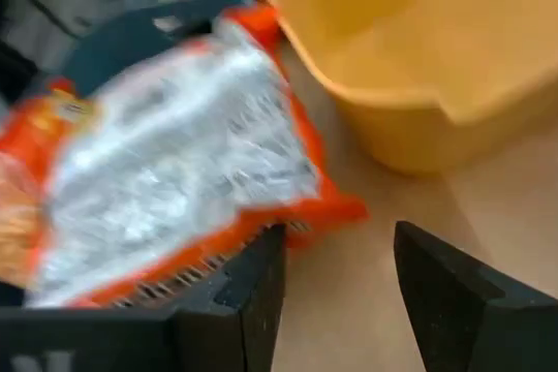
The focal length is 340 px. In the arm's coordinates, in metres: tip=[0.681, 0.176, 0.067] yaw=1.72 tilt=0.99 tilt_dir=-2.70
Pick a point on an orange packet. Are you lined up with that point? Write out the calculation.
Orange packet: at (173, 164)
Going straight down, the gripper lands at: (382, 292)
Gap right in the picture ≈ -0.057 m
Gap up in the picture ≈ 0.033 m
Picture right, in the arm's axes = (cos(yaw), sin(yaw)) = (cos(1.72), sin(1.72)) = (-0.149, 0.989)
Picture up, in the arm's axes = (-sin(yaw), cos(yaw)) = (-0.989, -0.149)
Move = gap right × picture right + gap up × picture up = -0.057 × (-0.149, 0.989) + 0.033 × (-0.989, -0.149) = (-0.024, -0.061) m
Target = tip + move = (0.681, 0.176) + (-0.024, -0.061) = (0.657, 0.115) m
Length of the move = √((-0.024)² + (-0.061)²) = 0.066 m
Lined up (within 0.02 m)? 0.066 ≥ 0.02, so no
